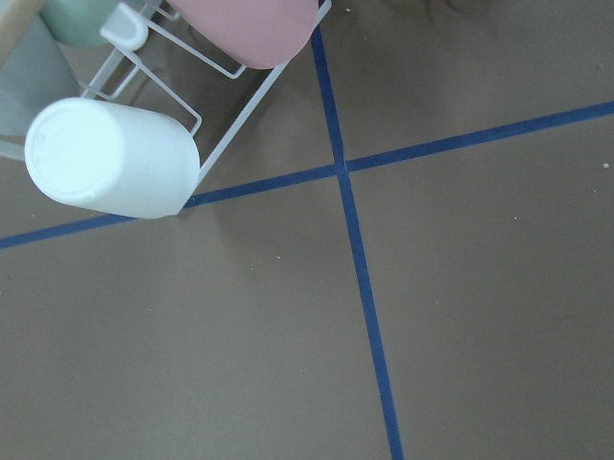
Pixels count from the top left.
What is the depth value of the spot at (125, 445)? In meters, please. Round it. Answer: 0.39 meters
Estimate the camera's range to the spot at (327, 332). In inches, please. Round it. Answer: 15 inches
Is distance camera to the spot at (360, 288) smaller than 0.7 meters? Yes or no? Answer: yes
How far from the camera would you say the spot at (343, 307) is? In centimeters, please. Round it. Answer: 37 centimeters
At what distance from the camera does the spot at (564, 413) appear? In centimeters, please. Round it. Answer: 35 centimeters
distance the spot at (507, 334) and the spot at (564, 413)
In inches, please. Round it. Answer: 3 inches
